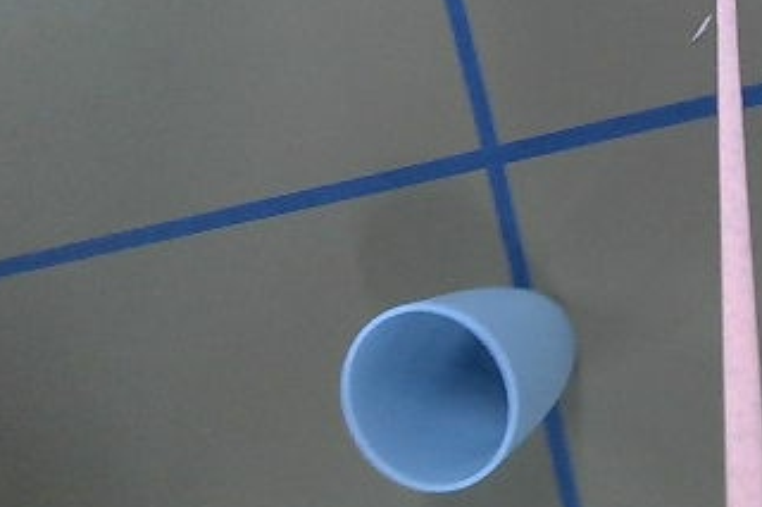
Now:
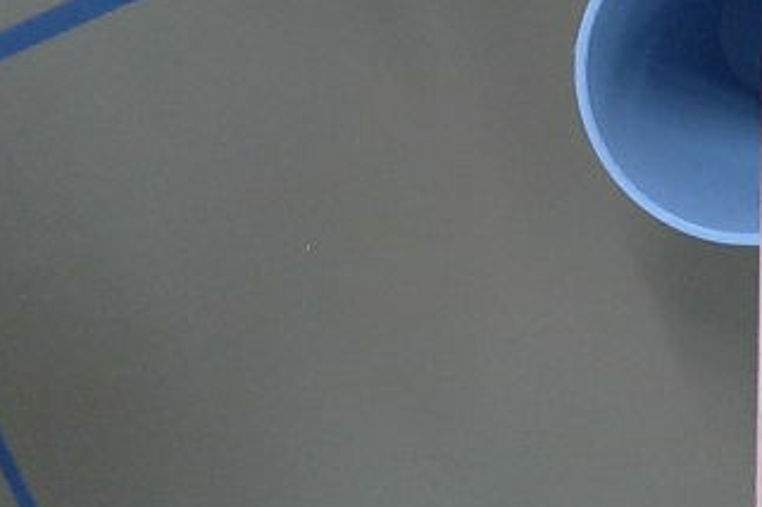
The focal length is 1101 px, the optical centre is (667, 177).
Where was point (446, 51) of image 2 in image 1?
[314, 320]
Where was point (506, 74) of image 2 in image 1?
[349, 341]
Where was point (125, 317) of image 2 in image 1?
[77, 464]
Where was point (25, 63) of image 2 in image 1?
[43, 282]
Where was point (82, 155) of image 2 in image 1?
[69, 349]
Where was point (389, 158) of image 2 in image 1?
[269, 383]
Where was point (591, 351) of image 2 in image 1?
out of view
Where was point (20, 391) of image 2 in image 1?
out of view
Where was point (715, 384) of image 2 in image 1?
out of view
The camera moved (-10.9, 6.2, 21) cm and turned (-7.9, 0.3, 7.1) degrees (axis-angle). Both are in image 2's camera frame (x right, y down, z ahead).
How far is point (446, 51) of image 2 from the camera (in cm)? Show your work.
In image 1: (314, 320)
Lens distortion: small
Without the rotation = (314, 320) rotated by (7.9, -0.3, -7.1) degrees = (322, 210)
Parallax in y = 210 − 51 = 159 px
Pixels from centre = 210 − 177 = 33 px
Depth = (focal length × move down − pixels from centre × move ahead) ÷ parallax = (1101 × 6.2 − 33 × 21) ÷ 159 = (6826.2 − 693) ÷ 159 = 6133.2 ÷ 159 = 38.6 cm
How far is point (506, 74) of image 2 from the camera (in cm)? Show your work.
In image 1: (349, 341)
Lens distortion: small
Without the rotation = (349, 341) rotated by (7.9, -0.3, -7.1) degrees = (360, 226)
Parallax in y = 226 − 74 = 152 px
Pixels from centre = 226 − 177 = 49 px
Depth = (focal length × move down − pixels from centre × move ahead) ÷ parallax = (1101 × 6.2 − 49 × 21) ÷ 152 = (6826.2 − 1029) ÷ 152 = 5797.2 ÷ 152 = 38.1 cm
